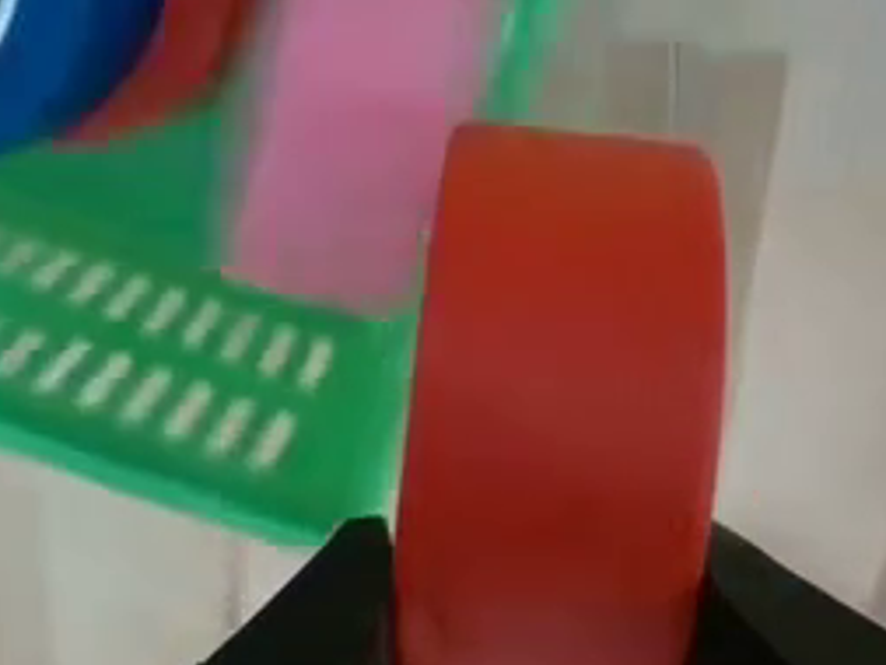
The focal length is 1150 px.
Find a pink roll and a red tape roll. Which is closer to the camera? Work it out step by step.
Pink roll: pixel (379, 36), depth ≈ 15.0 cm
Red tape roll: pixel (558, 484), depth ≈ 8.8 cm
Compare the depths: 8.8 < 15.0
Answer: red tape roll
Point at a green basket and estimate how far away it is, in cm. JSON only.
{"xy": [5, 292], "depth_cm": 20.9}
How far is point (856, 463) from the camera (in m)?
0.23
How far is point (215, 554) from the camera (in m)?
0.27
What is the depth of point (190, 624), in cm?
28.1
